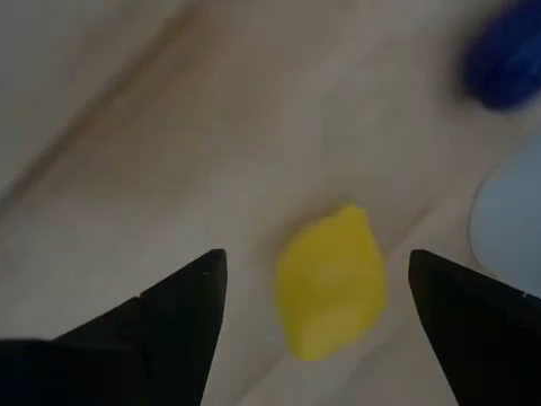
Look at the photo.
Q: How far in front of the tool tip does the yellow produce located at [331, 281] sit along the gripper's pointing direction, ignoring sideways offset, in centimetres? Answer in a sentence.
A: In the pointing direction, the distance still to close between the jaws and the yellow produce located at [331, 281] is 4.3 centimetres.
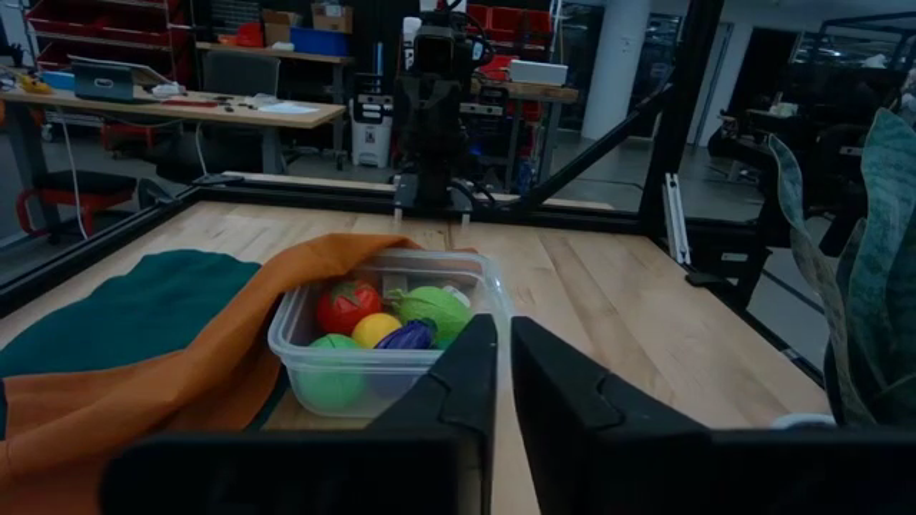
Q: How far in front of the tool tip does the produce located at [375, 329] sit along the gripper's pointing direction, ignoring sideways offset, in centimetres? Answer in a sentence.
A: In the pointing direction, the distance still to close between the jaws and the produce located at [375, 329] is 22.2 centimetres.
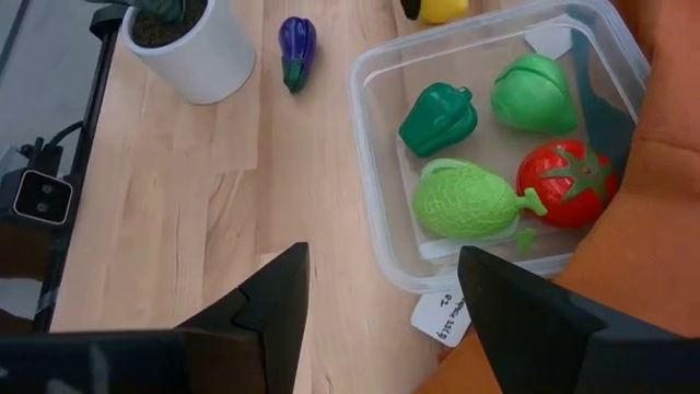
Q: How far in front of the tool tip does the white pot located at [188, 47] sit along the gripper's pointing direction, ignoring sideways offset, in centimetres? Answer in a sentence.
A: In the pointing direction, the distance still to close between the jaws and the white pot located at [188, 47] is 22.7 centimetres.
